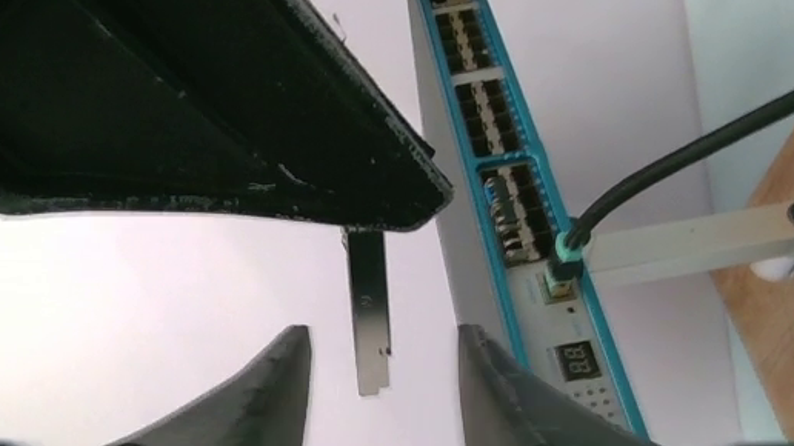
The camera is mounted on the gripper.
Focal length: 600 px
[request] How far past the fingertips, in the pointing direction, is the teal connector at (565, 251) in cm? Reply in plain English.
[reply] 7.3 cm.
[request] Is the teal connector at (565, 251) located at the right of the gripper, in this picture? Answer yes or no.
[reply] yes
